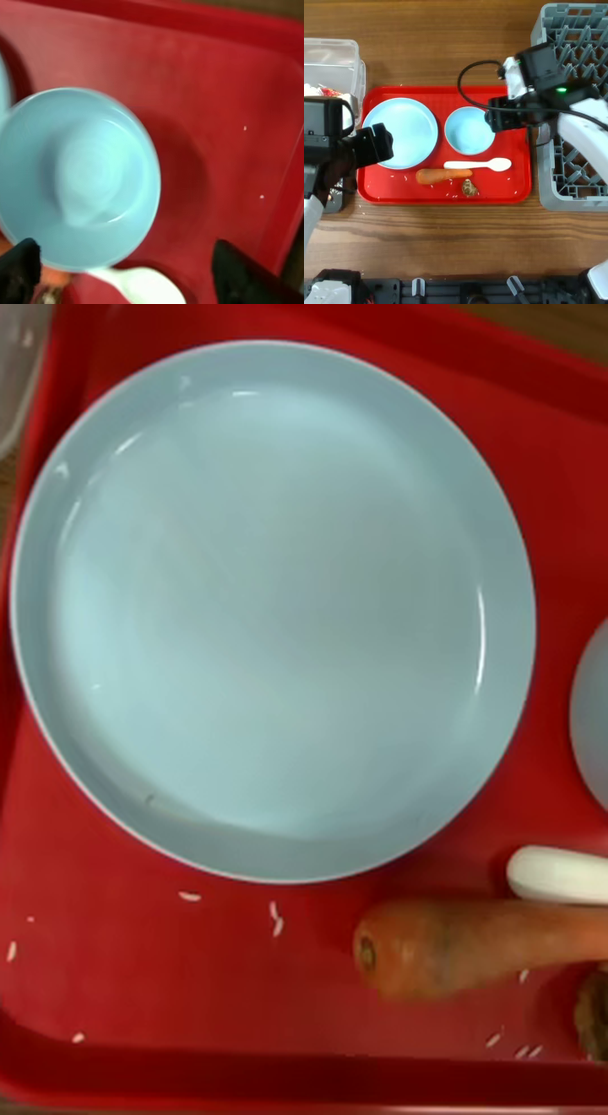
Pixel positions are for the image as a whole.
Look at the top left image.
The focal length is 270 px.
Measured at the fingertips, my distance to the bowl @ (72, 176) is 137 mm.
